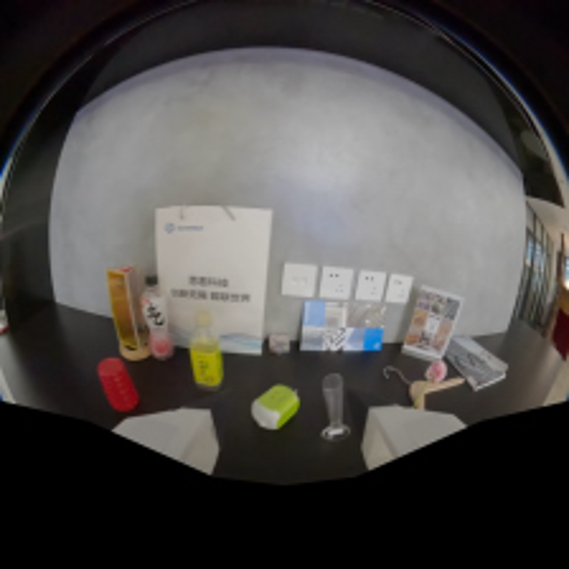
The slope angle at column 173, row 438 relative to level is 22°.
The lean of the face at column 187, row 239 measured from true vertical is 4°.
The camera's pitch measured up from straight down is 73°.
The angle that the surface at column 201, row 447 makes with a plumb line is 10°.
